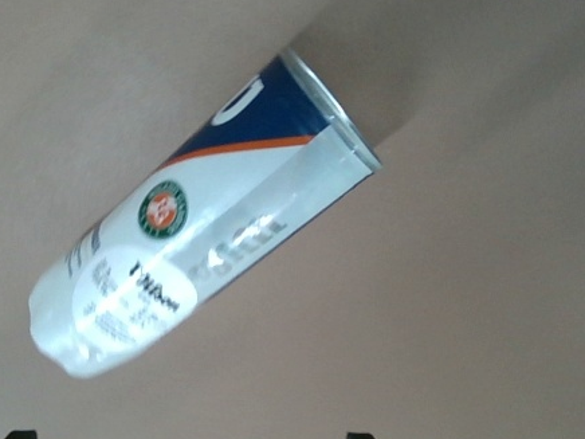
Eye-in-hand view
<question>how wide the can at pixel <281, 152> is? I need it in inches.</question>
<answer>2.7 inches</answer>
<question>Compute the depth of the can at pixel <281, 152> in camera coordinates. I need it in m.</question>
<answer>0.237 meters</answer>
